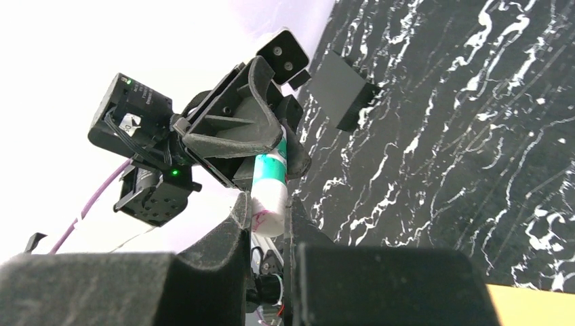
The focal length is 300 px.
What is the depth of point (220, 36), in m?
0.659
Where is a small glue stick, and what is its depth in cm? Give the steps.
Position in the image: (268, 185)
Opposite edges: (252, 182), (285, 182)
Size in pixels = 285 - 252 = 33 px
Real size: about 1.7 cm
Distance from the camera = focal length * real size / size in pixels = 300 * 1.7 / 33 = 15.5 cm
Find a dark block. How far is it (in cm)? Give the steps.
Position in the image: (342, 93)
Opposite edges: (323, 111), (356, 73)
Size in pixels = sqrt((356 - 323)^2 + (111 - 73)^2) = 50 px
Real size: about 9.7 cm
Distance from the camera = focal length * real size / size in pixels = 300 * 9.7 / 50 = 58.2 cm
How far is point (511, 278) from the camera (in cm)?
30.0
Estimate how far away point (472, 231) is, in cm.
34.0
